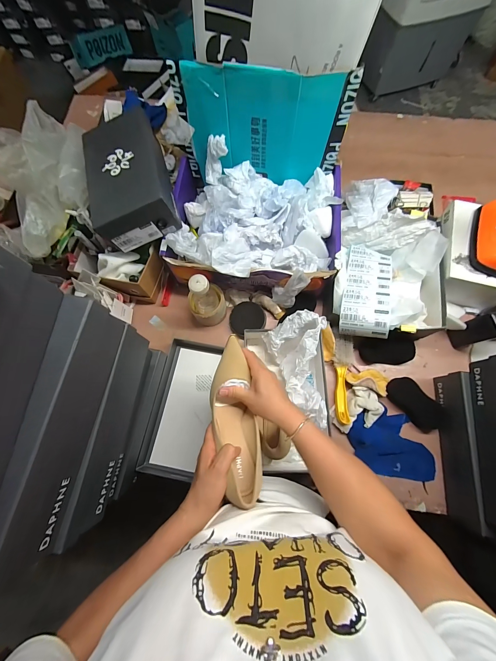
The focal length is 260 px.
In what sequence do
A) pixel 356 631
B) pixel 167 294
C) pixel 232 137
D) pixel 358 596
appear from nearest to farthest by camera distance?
pixel 356 631 < pixel 358 596 < pixel 232 137 < pixel 167 294

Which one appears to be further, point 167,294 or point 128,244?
point 167,294

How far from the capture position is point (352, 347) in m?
0.637

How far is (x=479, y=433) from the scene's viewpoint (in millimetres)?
506

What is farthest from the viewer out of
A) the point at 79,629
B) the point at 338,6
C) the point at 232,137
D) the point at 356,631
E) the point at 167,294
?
the point at 167,294

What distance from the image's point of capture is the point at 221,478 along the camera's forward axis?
1.183ft

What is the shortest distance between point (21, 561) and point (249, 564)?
0.238 meters

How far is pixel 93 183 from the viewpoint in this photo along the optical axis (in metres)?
0.583

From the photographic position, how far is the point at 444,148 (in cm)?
89.7

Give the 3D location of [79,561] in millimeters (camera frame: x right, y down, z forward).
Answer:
(-777, 1064, 1215)

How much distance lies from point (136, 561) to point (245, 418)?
0.748 feet

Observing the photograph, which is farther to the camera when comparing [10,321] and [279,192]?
[279,192]

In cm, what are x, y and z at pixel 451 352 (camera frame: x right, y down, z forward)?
(51.5, 5.7, 66.8)

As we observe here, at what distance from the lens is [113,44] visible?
1.833 metres

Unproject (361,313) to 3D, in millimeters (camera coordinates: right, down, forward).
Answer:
(248, -37, 577)

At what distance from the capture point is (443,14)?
4.659 ft

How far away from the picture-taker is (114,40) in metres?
1.821

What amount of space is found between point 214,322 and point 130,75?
237.1 cm

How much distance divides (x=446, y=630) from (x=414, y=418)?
1.588 feet

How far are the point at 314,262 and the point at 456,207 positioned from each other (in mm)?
392

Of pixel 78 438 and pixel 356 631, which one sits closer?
pixel 356 631

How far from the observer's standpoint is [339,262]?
22.56 inches

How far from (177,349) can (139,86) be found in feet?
7.734
